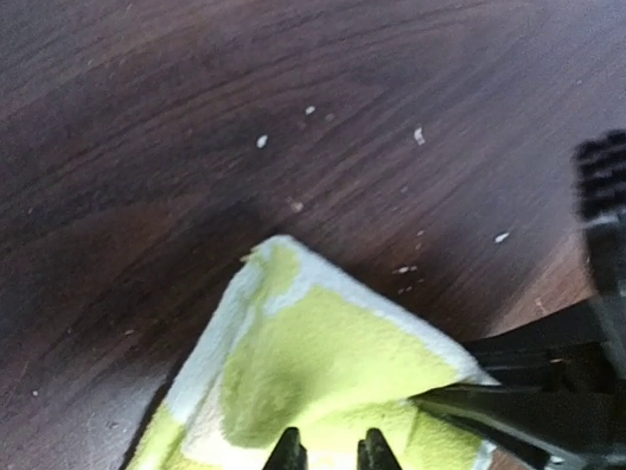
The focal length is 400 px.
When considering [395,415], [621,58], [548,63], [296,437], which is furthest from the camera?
[621,58]

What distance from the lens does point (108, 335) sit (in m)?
0.116

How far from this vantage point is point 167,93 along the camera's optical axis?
0.390ft

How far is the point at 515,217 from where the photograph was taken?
0.185m

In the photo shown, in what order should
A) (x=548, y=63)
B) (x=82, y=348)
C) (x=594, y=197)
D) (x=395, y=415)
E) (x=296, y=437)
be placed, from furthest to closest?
(x=548, y=63)
(x=395, y=415)
(x=82, y=348)
(x=296, y=437)
(x=594, y=197)

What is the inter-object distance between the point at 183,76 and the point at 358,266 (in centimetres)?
9.3

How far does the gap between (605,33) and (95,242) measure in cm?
35.7

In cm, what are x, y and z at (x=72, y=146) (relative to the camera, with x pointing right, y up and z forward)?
(-7.6, 2.8, 10.8)

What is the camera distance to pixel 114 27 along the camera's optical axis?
110mm

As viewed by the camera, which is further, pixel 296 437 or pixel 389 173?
pixel 389 173

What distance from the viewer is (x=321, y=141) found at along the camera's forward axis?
0.141m

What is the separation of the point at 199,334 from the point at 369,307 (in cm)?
5.7

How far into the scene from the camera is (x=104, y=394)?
0.115 metres

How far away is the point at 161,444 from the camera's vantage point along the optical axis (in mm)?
120

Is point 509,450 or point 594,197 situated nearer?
point 594,197

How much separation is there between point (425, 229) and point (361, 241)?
1.23 inches

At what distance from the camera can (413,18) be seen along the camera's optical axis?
15.5cm

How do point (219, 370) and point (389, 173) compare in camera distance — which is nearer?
point (219, 370)

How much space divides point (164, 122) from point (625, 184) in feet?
0.405

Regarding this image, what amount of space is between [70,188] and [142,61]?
0.047m

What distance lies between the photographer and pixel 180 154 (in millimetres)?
122

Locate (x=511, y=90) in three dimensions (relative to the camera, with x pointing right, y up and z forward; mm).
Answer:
(103, 75, 181)

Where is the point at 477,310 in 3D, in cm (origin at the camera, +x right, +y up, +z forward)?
(7.8, -3.6, 17.8)
